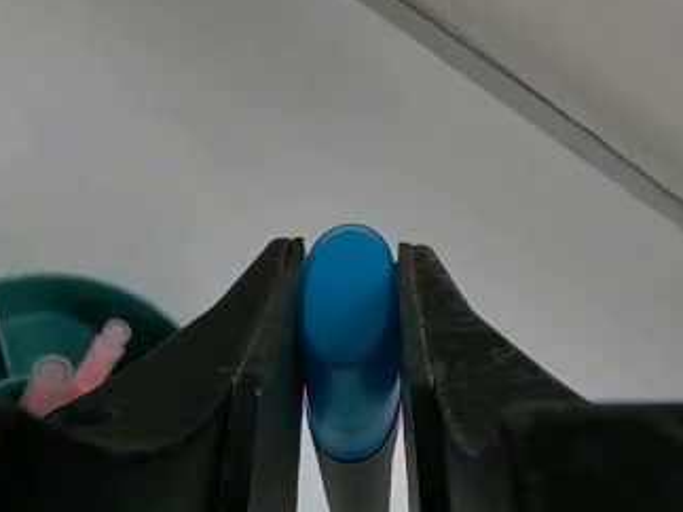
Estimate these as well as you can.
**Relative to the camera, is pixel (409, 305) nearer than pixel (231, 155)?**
Yep

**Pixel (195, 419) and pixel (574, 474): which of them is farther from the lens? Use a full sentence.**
Comparing how far pixel (195, 419) and pixel (574, 474) are from the camera, the farther is pixel (195, 419).

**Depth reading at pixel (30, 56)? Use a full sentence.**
Seen from the camera, pixel (30, 56) lies at a depth of 0.462m.

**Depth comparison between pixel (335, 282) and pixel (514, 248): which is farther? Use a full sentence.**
Measured from the camera, the farther of pixel (335, 282) and pixel (514, 248) is pixel (514, 248).

